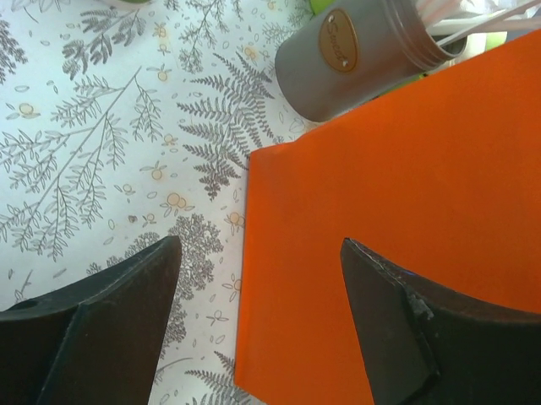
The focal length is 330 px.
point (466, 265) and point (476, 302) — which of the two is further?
point (466, 265)

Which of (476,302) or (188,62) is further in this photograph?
(188,62)

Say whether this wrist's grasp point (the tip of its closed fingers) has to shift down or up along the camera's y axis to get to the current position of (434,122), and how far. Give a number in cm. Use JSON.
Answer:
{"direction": "up", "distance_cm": 6.6}

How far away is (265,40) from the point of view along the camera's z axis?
36.6 centimetres

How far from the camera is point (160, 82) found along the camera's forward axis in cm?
28.4

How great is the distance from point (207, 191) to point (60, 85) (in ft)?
0.44

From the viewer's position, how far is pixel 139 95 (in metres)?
0.27

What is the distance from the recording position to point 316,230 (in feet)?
0.82

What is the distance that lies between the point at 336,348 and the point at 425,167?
126 mm

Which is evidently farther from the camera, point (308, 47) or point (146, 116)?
point (308, 47)

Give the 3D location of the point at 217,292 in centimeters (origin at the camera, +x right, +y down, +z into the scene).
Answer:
(-4.0, 7.5, 28.7)

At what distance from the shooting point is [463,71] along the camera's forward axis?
0.18m

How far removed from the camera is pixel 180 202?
0.28 metres

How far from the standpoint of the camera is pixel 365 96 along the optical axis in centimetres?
33.9

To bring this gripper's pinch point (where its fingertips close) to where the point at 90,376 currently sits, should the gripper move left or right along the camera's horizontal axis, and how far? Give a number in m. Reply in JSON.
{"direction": "left", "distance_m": 0.038}

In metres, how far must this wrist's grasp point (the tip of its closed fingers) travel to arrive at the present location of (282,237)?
0.12

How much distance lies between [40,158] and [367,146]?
224mm

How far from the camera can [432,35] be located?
0.31 m

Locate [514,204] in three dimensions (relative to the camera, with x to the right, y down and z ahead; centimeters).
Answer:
(11.5, 0.0, 15.1)

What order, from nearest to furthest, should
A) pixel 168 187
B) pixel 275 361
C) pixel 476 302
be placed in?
1. pixel 476 302
2. pixel 275 361
3. pixel 168 187

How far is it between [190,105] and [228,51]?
0.08 metres

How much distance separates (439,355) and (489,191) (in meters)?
0.12

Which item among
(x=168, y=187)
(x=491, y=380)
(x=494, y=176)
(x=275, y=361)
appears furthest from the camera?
(x=168, y=187)

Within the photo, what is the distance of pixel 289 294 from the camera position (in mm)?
254

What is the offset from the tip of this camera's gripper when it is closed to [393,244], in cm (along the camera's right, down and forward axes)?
(8.0, 0.5, 5.1)

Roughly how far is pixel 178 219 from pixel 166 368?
0.379 ft

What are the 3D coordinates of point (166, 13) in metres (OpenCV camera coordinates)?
(-0.088, -0.174, 0.297)
